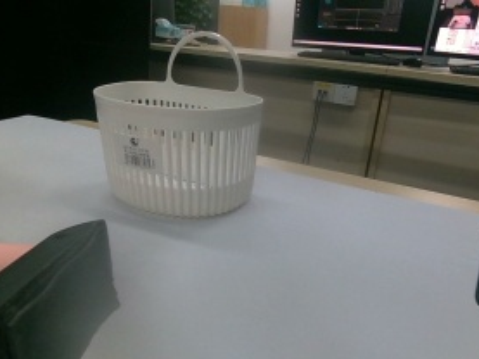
Q: need width of the white basket
A rough figure will do.
A: 142 mm.
